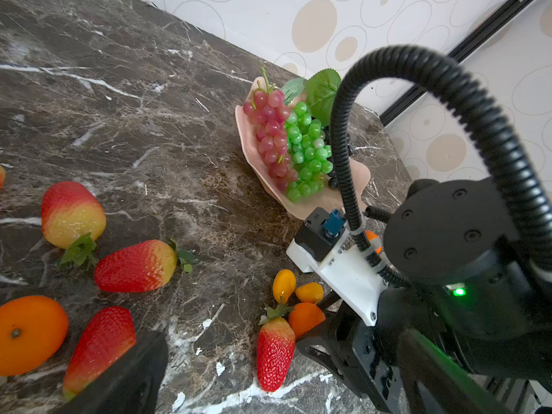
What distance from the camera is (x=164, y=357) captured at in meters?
0.10

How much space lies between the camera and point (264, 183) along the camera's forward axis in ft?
0.92

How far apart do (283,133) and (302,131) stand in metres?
0.07

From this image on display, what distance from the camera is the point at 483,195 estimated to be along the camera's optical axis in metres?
0.11

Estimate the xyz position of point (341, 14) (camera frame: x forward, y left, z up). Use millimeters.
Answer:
(520, -143, 394)

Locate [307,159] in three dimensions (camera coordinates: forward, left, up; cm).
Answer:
(38.4, -5.0, 7.2)

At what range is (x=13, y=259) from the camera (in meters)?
0.18

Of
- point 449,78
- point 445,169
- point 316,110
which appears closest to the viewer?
point 449,78

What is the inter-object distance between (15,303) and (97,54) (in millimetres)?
283

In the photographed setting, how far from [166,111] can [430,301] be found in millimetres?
346

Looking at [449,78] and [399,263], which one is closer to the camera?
[449,78]

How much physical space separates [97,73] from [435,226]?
377 millimetres

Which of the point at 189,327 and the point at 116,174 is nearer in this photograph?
the point at 189,327

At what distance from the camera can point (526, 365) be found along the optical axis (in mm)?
127

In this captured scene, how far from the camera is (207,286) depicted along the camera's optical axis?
0.824ft

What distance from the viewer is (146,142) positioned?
0.29m

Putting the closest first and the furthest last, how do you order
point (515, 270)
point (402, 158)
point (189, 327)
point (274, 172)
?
point (515, 270) < point (189, 327) < point (274, 172) < point (402, 158)

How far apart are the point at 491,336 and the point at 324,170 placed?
0.28 metres

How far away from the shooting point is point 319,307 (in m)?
0.28

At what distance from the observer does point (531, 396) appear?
51.9 cm

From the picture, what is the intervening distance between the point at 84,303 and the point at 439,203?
0.26m

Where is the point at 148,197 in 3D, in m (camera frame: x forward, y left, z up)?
(0.259, 0.137, 0.010)

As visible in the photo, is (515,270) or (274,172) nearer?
(515,270)
